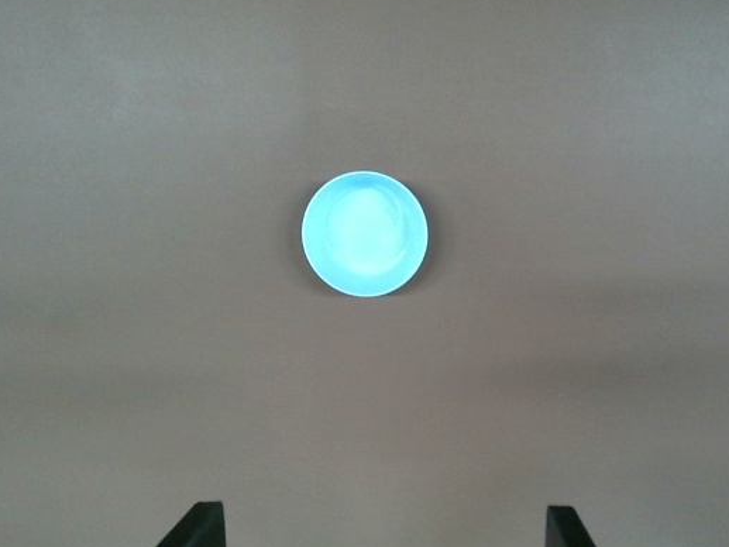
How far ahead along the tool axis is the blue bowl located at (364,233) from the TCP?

414 mm from the fingertips.

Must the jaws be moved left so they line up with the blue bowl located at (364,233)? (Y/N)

Y

